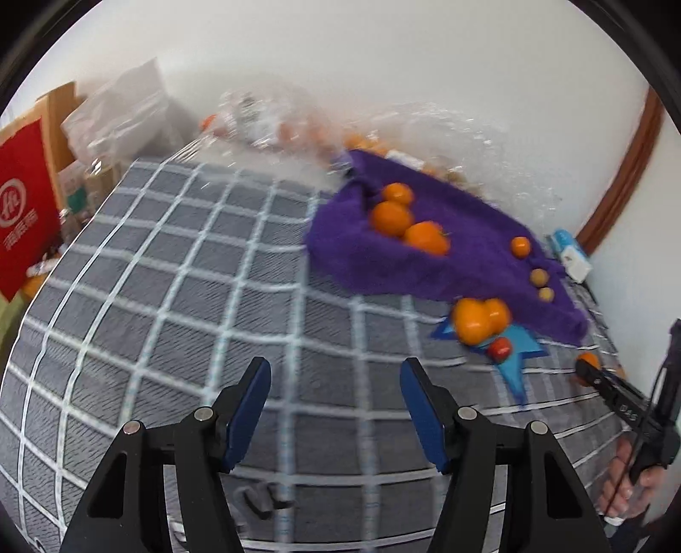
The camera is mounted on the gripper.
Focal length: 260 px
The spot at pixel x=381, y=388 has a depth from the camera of 15 centimetres.
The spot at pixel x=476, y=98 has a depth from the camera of 33 centimetres.
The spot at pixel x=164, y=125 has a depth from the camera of 31 centimetres.
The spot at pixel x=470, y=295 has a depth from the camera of 20 centimetres.
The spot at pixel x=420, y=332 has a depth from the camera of 18 centimetres.
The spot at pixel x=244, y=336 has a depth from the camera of 14 centimetres.
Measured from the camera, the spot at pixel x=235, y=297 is 16 centimetres away.
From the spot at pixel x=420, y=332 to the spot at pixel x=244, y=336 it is 12 centimetres.
